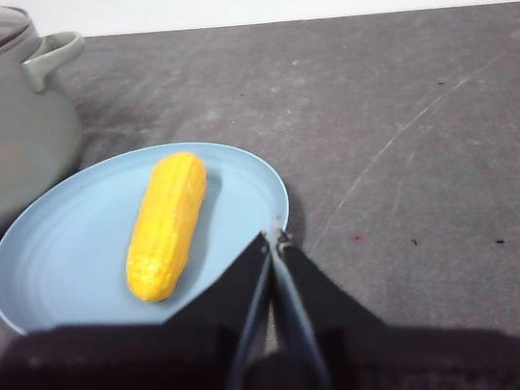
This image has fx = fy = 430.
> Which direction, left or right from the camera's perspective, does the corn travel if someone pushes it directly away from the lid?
right
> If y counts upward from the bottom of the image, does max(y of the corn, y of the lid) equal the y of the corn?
no
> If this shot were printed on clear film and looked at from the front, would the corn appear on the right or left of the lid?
right
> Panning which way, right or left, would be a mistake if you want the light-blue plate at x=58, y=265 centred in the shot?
right
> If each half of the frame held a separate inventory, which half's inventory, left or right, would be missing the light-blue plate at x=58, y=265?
right
